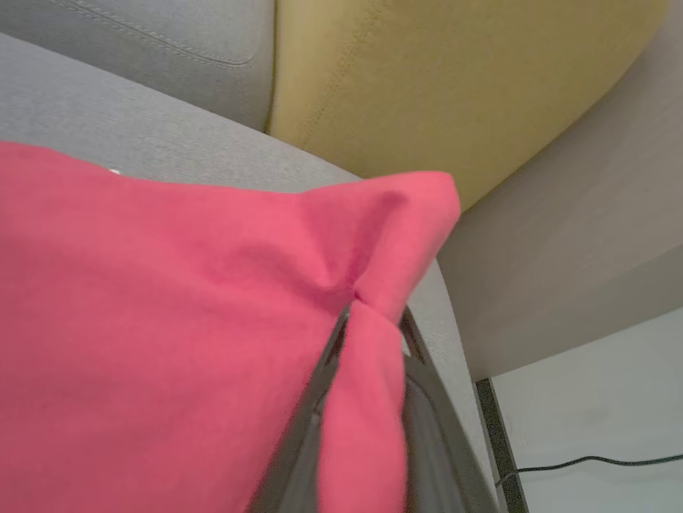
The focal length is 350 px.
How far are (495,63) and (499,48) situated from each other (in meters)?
0.014

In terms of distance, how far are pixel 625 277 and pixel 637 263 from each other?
0.024 m

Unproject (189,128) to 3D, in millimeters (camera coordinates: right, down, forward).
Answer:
(-115, -97, 284)

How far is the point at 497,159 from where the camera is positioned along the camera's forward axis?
0.438 m

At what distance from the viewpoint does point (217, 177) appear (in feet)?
0.848

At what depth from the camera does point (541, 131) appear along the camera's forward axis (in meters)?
0.408

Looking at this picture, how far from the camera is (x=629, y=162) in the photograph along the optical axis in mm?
386

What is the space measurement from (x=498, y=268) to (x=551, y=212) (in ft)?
0.353

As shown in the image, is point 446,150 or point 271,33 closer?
point 446,150

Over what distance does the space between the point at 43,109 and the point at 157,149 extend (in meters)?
0.062

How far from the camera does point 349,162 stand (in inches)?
16.65

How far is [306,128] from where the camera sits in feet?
1.344

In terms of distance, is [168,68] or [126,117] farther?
[168,68]

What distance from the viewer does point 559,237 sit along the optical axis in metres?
0.435

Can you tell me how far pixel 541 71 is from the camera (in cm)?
34.1

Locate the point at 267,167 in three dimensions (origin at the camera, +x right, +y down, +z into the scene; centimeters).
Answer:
(-6.1, -7.3, 30.4)

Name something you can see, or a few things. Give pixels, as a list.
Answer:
- red garment [128, 320]

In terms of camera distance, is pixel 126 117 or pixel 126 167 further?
pixel 126 117
